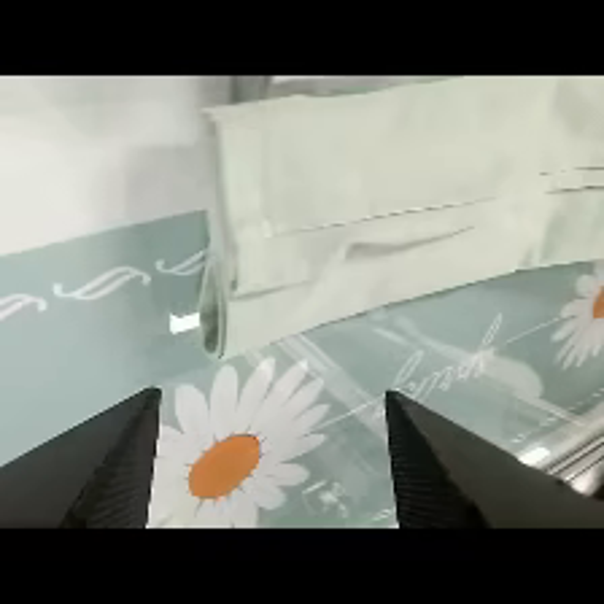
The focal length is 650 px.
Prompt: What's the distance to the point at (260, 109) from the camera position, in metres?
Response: about 0.215 metres

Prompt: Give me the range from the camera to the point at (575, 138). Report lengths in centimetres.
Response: about 33.2 centimetres

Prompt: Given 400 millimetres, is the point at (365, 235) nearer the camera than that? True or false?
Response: true

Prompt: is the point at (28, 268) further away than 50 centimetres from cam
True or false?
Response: false

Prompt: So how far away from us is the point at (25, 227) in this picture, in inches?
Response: about 7.4 inches

